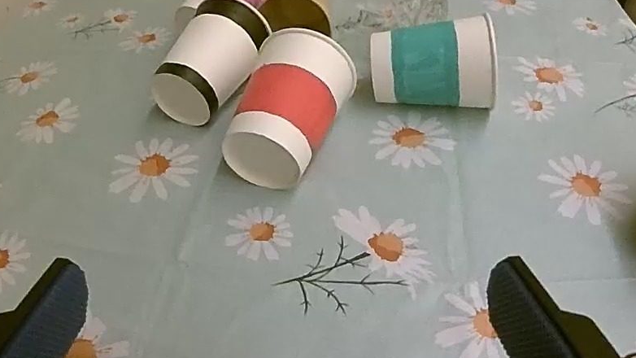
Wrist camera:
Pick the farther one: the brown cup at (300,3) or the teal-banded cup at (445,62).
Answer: the brown cup
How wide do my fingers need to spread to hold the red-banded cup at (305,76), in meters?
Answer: 0.059 m
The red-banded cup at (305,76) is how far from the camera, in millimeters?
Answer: 319 mm
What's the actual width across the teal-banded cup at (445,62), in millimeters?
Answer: 59 mm
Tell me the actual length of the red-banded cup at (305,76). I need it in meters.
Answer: 0.110 m
